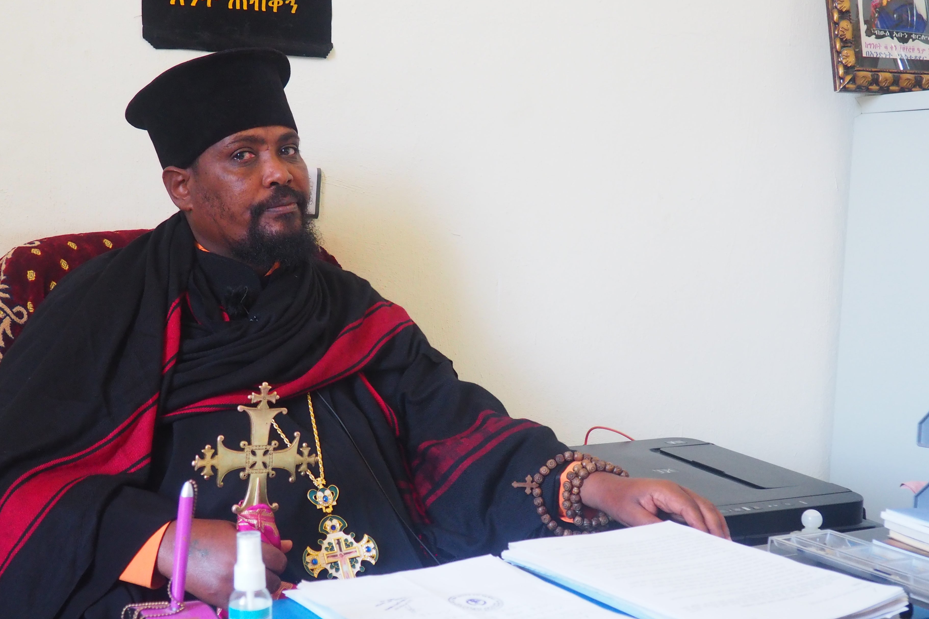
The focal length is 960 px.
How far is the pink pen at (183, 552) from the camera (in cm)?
96.9
